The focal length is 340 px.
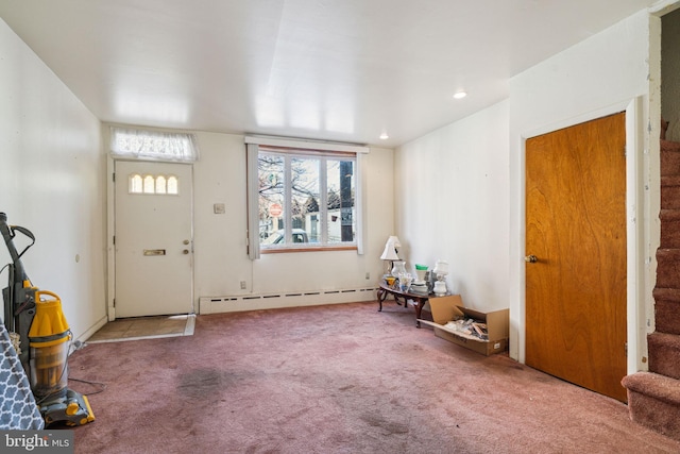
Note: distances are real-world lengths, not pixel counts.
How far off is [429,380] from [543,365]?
947 mm

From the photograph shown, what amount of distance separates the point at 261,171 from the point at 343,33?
9.61 ft

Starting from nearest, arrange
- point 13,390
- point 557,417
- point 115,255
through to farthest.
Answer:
1. point 13,390
2. point 557,417
3. point 115,255

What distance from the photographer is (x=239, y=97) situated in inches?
133

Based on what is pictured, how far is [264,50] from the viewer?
2.46m

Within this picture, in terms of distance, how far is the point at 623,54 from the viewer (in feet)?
7.07

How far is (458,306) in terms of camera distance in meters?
3.60

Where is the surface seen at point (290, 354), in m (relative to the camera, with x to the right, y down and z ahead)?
(-0.45, 1.15, 3.05)

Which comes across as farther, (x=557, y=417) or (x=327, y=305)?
(x=327, y=305)

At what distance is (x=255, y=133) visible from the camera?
471 cm

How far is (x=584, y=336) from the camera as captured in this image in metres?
2.39

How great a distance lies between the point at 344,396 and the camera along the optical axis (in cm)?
227

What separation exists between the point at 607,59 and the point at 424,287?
2.69 metres

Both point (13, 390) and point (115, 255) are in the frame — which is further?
point (115, 255)

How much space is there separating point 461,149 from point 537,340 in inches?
89.2

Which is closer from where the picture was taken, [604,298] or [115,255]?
[604,298]

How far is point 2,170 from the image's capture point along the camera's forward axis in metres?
2.10

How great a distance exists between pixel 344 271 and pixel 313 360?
238cm

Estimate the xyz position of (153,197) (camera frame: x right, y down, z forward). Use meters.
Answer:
(-2.40, -0.38, 4.37)

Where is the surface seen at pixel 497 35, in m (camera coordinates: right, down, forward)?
(1.08, -1.31, 2.32)

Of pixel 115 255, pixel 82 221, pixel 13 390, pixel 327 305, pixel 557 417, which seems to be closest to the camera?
pixel 13 390

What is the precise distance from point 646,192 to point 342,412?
2.26 meters

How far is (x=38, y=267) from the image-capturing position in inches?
99.0
